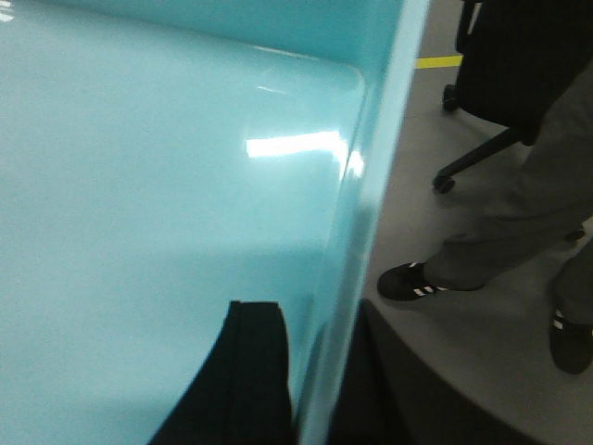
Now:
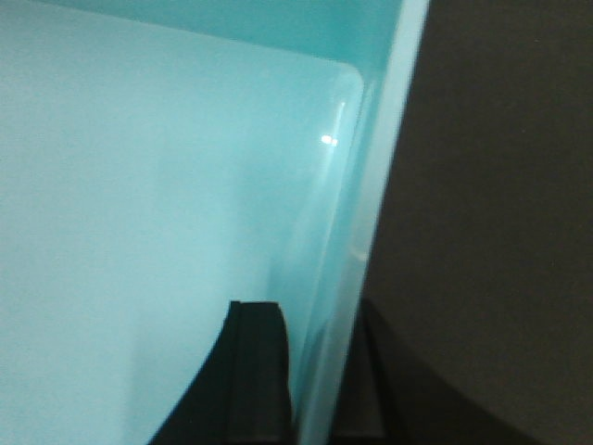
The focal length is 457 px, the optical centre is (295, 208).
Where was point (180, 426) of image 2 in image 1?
on the gripper
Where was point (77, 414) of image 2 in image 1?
[90, 410]
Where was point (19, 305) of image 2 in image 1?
[34, 301]
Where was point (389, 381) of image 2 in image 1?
on the gripper
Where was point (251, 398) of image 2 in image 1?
on the gripper
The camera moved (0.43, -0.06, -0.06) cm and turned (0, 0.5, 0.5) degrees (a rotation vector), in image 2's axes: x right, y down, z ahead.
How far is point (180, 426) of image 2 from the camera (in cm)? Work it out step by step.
Same point in image 1: it moves with the camera, so can't triangulate
Estimated depth ≈ 6.8 cm
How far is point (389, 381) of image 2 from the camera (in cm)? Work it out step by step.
Same point in image 1: it moves with the camera, so can't triangulate
Estimated depth ≈ 7.7 cm
